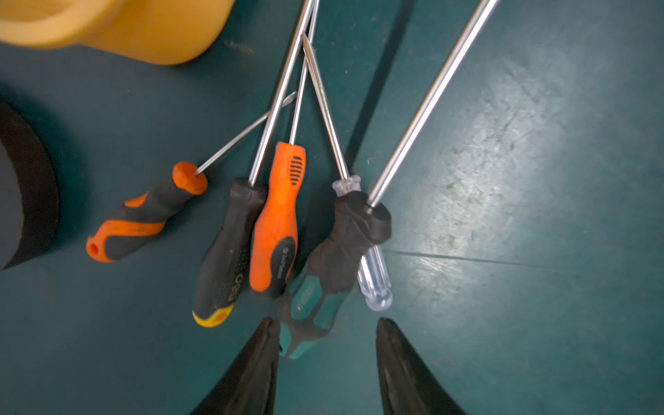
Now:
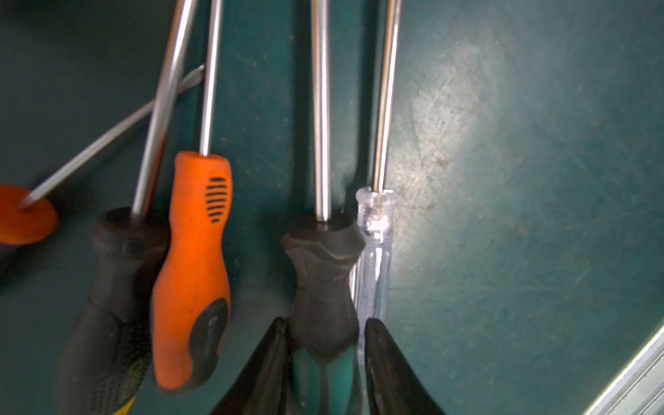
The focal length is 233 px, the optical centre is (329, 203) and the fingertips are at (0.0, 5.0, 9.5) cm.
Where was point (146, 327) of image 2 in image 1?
[248, 251]
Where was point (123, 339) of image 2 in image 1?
[236, 256]
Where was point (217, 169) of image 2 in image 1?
[298, 152]
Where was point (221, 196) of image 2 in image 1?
[298, 169]
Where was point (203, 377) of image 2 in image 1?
[277, 293]
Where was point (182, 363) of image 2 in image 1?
[265, 273]
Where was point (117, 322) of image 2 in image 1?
[234, 243]
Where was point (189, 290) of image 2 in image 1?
[274, 225]
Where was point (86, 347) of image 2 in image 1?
[217, 256]
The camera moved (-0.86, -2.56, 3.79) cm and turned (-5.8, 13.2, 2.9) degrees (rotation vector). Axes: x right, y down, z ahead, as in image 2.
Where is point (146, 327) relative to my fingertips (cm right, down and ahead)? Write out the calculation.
Match in image 1: (248, 251)
Lens distortion: small
Corrected for the turn = (248, 251) rotated by (5.8, -13.2, -2.9) degrees = (186, 237)
Disparity in y = 237 − 327 = -90 px
Pixels from centre = 237 − 203 = 34 px
Depth = (focal length × move down − pixels from centre × move ahead) ÷ disparity = (233 × (-2.56) − 34 × 3.79) ÷ (-90) = (-596.48 − 128.86) ÷ (-90) = -725.34 ÷ (-90) = 8.1 cm
Right of the camera ≈ -6.4 cm
Down from the camera ≈ 4.1 cm
From the fingertips = (right, down, depth) − fingertips = (-6.4, 4.1, 8.1) − (0.0, 5.0, 9.5) = (-6.4, -0.9, -1.4) cm
Between the fingers? no
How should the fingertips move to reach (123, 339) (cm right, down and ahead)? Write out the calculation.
Match in image 1: (236, 256)
Lens distortion: small
Corrected for the turn = (236, 256) rotated by (5.8, -13.2, -2.9) degrees = (172, 243)
Disparity in y = 243 − 339 = -96 px
Pixels from centre = 243 − 203 = 40 px
Depth = (focal length × move down − pixels from centre × move ahead) ÷ disparity = (233 × (-2.56) − 40 × 3.79) ÷ (-96) = (-596.48 − 151.6) ÷ (-96) = -748.08 ÷ (-96) = 7.8 cm
Right of the camera ≈ -6.9 cm
Down from the camera ≈ 4.3 cm
From the fingertips = (right, down, depth) − fingertips = (-6.9, 4.3, 7.8) − (0.0, 5.0, 9.5) = (-6.9, -0.7, -1.7) cm
Between the fingers? no
